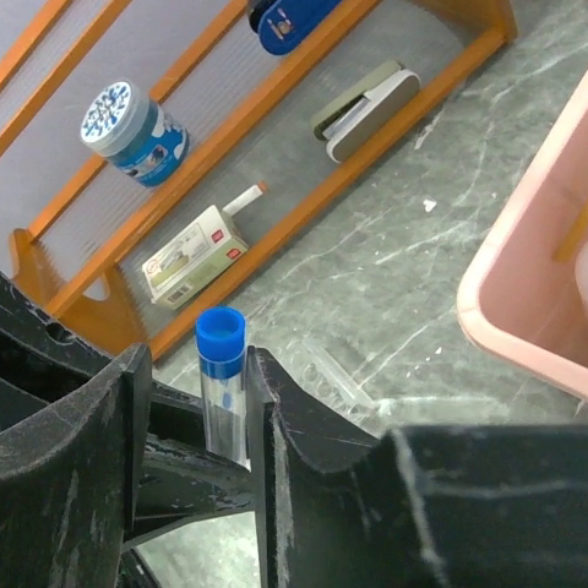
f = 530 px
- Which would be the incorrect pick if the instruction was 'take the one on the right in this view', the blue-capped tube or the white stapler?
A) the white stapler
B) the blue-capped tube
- B)
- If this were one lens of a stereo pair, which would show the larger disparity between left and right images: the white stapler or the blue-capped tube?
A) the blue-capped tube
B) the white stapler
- A)
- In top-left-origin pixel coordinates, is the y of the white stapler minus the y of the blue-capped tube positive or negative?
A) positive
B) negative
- B)
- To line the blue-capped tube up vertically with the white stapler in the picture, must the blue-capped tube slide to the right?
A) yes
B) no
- A)
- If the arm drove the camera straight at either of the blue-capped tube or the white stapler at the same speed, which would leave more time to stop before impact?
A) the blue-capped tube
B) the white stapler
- B)
